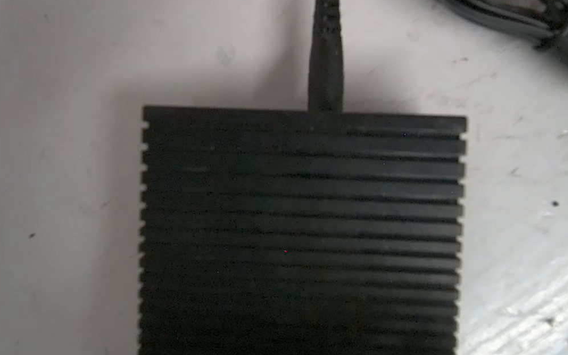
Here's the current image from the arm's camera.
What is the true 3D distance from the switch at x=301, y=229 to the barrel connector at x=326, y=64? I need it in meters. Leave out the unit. 0.034
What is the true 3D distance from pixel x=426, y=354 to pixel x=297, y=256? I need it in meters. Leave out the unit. 0.030
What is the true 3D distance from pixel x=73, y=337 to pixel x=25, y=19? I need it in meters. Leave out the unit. 0.087
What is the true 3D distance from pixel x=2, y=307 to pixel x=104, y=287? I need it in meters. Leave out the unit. 0.032
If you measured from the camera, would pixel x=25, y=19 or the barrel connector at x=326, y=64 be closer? barrel connector at x=326, y=64
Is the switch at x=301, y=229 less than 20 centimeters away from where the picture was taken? Yes.
